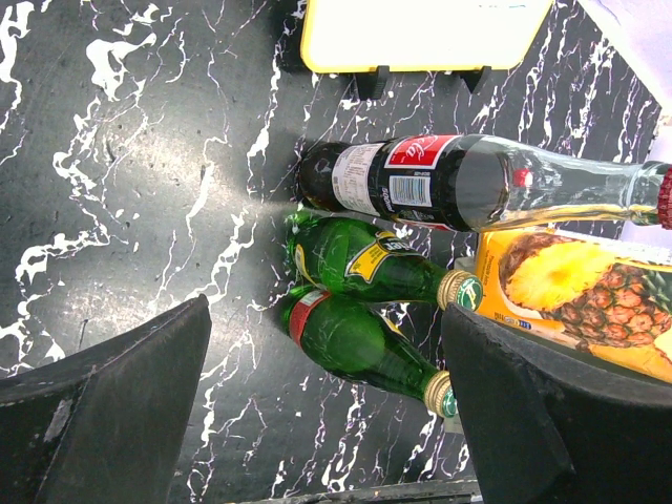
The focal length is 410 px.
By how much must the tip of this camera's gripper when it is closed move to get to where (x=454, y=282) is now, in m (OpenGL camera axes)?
(0.078, 0.002, -0.101)

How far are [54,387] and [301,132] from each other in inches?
13.15

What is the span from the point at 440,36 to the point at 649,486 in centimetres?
41.1

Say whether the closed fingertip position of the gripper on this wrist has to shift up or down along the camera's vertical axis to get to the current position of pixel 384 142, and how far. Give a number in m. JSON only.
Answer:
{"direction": "up", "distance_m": 0.100}

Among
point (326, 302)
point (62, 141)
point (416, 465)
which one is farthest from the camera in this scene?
point (416, 465)

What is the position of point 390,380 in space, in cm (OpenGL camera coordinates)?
(4.4, -9.0, -29.3)

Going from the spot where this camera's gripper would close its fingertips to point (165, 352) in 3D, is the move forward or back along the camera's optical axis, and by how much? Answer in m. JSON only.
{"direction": "back", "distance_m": 0.038}

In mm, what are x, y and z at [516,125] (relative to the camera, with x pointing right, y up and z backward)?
(246, 170, -536)

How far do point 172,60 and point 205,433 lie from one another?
0.319 metres

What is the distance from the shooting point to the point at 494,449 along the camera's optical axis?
0.323ft

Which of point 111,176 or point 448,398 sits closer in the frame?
point 448,398

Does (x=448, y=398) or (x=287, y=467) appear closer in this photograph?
(x=448, y=398)

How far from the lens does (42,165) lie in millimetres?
276

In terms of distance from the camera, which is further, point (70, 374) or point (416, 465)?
point (416, 465)

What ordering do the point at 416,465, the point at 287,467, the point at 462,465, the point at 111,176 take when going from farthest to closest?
the point at 462,465 → the point at 416,465 → the point at 287,467 → the point at 111,176

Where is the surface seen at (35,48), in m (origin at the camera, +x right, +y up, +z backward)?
(-0.190, 0.133, -0.263)

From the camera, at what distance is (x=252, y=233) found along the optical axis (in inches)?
14.46

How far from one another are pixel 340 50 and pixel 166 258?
0.222 metres

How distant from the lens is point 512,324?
17.90 inches

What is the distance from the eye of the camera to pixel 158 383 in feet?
0.349

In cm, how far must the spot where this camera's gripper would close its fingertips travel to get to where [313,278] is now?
21.2

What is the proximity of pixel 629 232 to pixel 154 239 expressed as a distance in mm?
847

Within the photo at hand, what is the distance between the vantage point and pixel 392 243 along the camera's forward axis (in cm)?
30.0

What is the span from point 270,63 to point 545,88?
0.407 m

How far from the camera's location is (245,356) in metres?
0.385

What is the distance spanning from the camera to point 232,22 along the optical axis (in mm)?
325

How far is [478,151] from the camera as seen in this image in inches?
8.98
